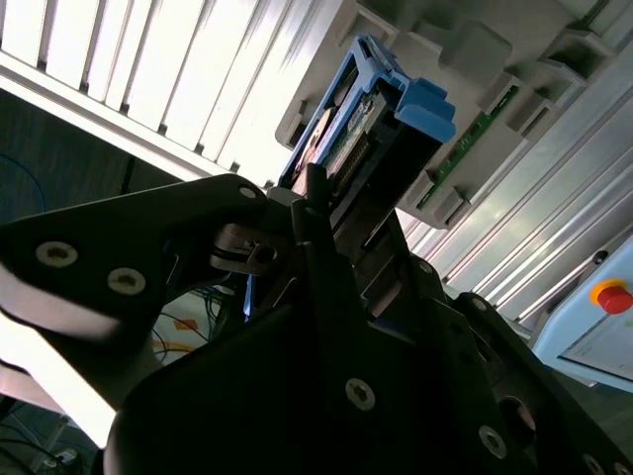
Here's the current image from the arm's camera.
For this image, determine the depth of the spot at pixel (396, 246).
a) 132.0 cm
b) 28.7 cm
c) 61.6 cm
d) 13.4 cm
=> d) 13.4 cm
For this image, determine the depth of the disk at (371, 119).
a) 30.3 cm
b) 13.8 cm
c) 66.4 cm
=> b) 13.8 cm
For this image, determine the depth of the spot at pixel (552, 393).
a) 9.6 cm
b) 41.4 cm
c) 19.9 cm
=> a) 9.6 cm
For this image, determine the depth of the spot at pixel (291, 114).
a) 9.0 cm
b) 4.5 cm
c) 18.1 cm
d) 36.5 cm
=> d) 36.5 cm
For this image, determine the depth of the spot at pixel (27, 211).
a) 74.9 cm
b) 40.0 cm
c) 140.0 cm
d) 261.8 cm
=> c) 140.0 cm
For this image, determine the depth of the spot at pixel (392, 132).
a) 22.6 cm
b) 38.9 cm
c) 13.1 cm
=> c) 13.1 cm
Estimate, in the real 3D scene, the distance from the disk at (371, 119) to the spot at pixel (552, 393).
a) 9.8 cm
b) 4.5 cm
c) 21.5 cm
d) 47.1 cm
=> a) 9.8 cm
